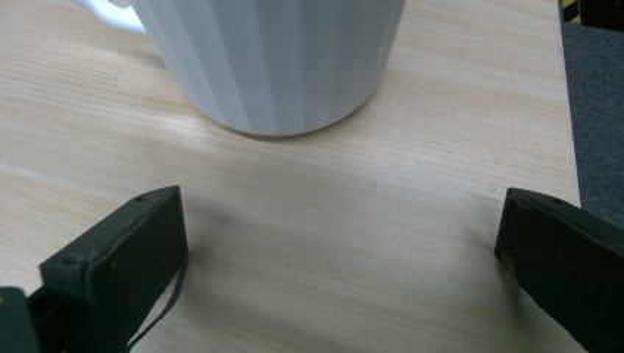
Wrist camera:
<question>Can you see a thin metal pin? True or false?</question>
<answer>false</answer>
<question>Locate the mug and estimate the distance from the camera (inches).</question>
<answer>(275, 62), 3.1 inches</answer>
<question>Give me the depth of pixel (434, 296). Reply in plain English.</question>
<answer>I'd estimate 3.6 inches.</answer>
